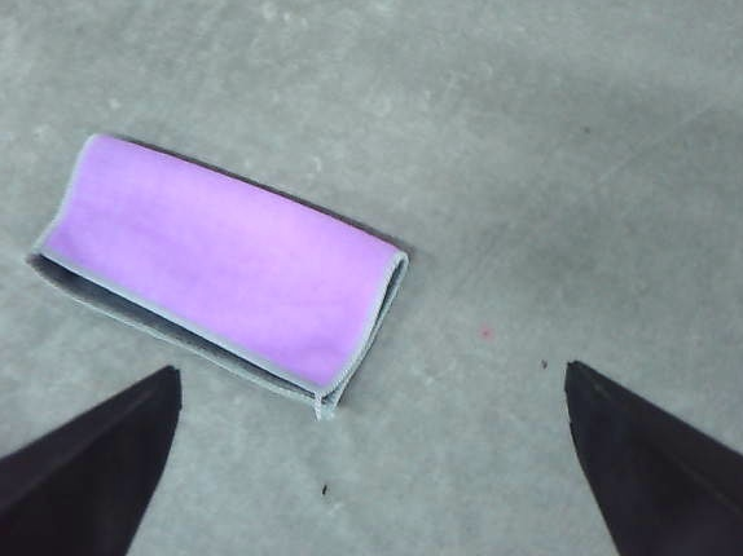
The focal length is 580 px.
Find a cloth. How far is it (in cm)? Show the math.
Position in the image: (228, 260)
Edge pixels: (178, 346), (257, 185)
Size in the image = sqrt((257 - 178)^2 + (346 - 185)^2) = 179 px
Physical size ≈ 11.7 cm
Depth = focal length * physical size / size in the image = 580 * 11.7 / 179 = 37.9 cm
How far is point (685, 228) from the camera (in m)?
0.35
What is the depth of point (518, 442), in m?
0.33
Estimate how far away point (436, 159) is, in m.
0.39
